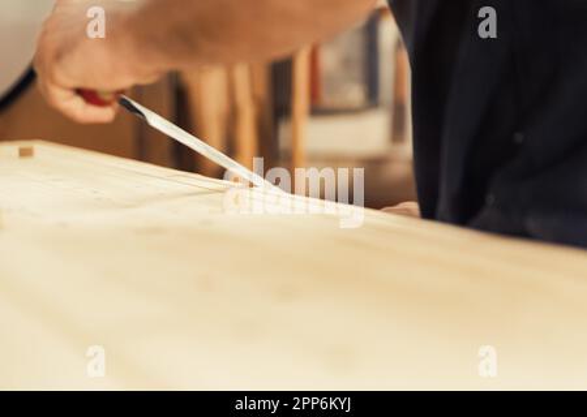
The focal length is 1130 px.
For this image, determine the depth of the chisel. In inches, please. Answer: 45.0
